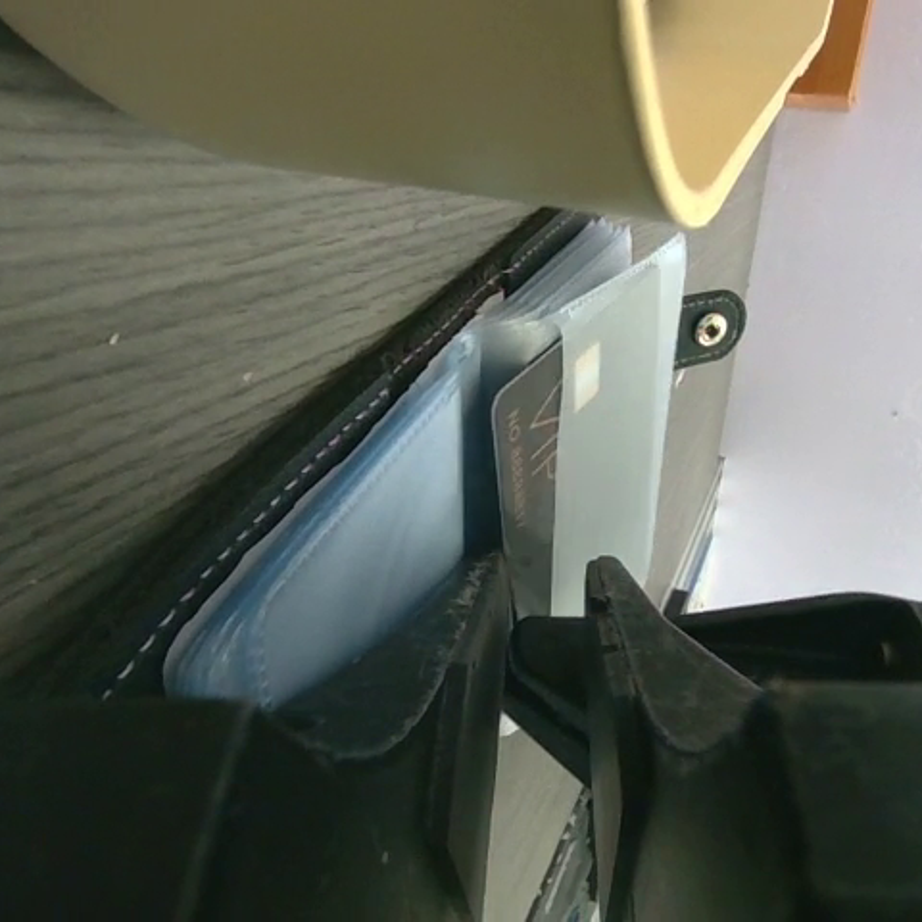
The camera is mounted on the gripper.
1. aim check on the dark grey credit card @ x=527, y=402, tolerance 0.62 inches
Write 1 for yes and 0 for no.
0
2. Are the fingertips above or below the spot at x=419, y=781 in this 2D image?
above
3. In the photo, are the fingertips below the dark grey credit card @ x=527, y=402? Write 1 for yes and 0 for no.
1
